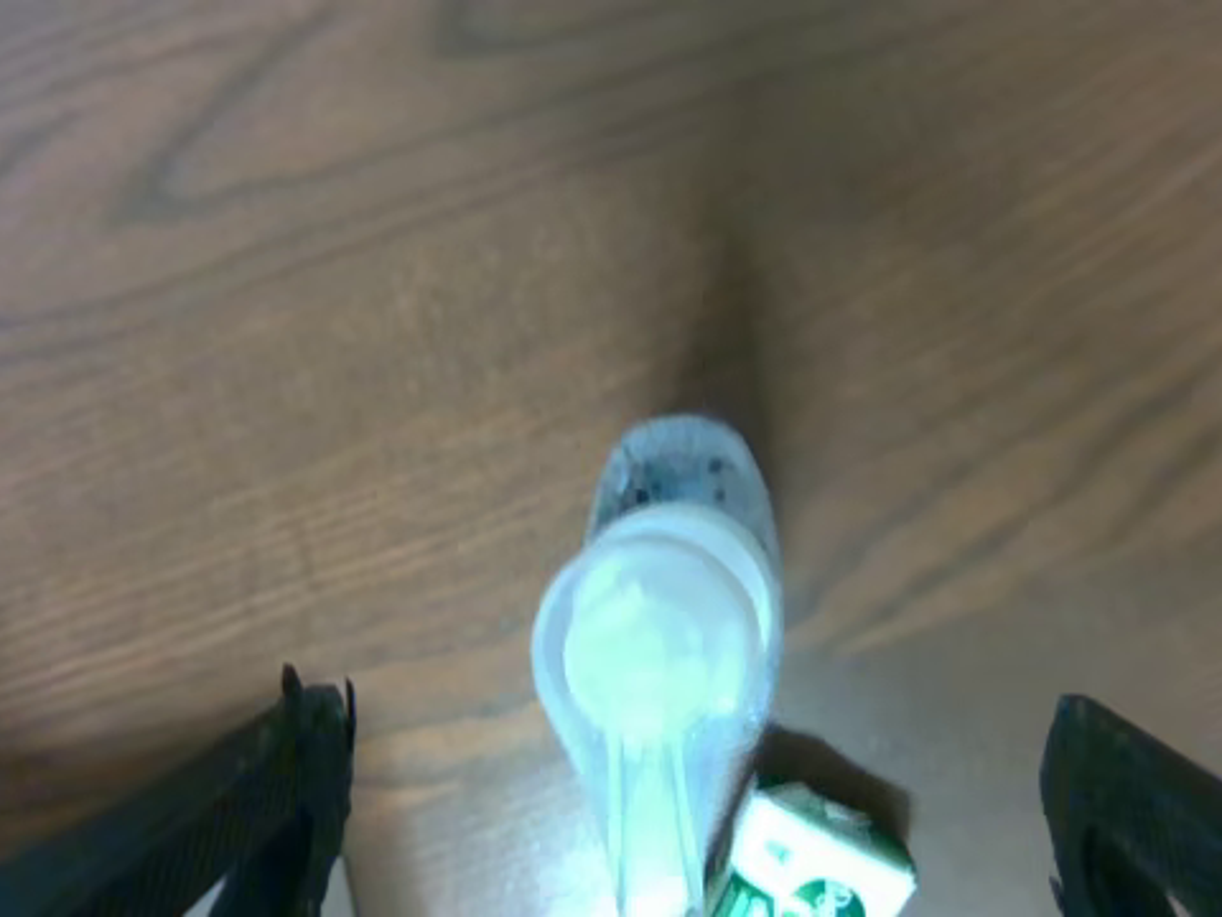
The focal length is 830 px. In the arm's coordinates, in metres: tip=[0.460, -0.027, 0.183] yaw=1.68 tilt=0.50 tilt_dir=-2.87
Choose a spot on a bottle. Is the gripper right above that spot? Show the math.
Bottle: pixel (660, 610)
Going straight down, the gripper lands at: (710, 703)
Gap right in the image ≈ -0.008 m
Gap up in the image ≈ 0.014 m
Image right, in the arm's axes = (cos(yaw), sin(yaw)) = (cos(1.68), sin(1.68)) = (-0.109, 0.994)
Image up, in the arm's axes = (-sin(yaw), cos(yaw)) = (-0.994, -0.109)
Move = gap right × image right + gap up × image up = -0.008 × (-0.109, 0.994) + 0.014 × (-0.994, -0.109) = (-0.013, -0.009) m
New position = tip + move = (0.460, -0.027) + (-0.013, -0.009) = (0.447, -0.036) m
Length of the move = √((-0.013)² + (-0.009)²) = 0.016 m
Lined up (within 0.02 m)? 0.016 < 0.02, so yes
